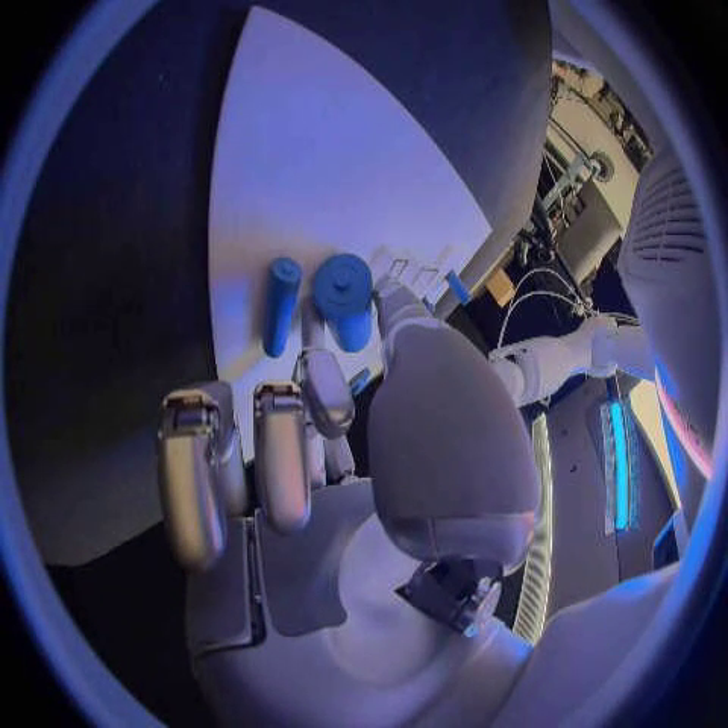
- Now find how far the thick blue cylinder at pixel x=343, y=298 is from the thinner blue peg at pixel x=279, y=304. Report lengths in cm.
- It's about 4.2 cm.
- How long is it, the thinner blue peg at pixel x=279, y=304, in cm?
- It's 4.7 cm long.
